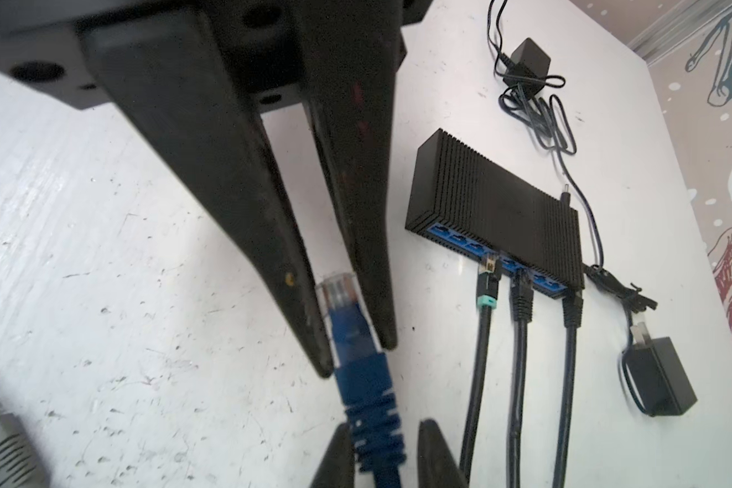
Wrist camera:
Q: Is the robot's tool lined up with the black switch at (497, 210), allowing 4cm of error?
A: No.
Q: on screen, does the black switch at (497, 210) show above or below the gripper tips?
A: Above.
